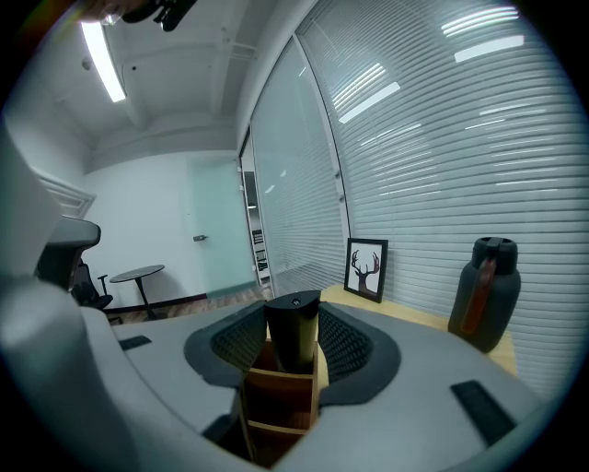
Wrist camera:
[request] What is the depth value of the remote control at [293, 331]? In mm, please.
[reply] 88 mm
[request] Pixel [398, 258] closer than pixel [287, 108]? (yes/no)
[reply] yes
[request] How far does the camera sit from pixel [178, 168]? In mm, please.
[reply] 1764 mm
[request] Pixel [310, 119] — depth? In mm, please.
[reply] 582 mm
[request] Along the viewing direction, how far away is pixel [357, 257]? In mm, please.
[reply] 494 mm
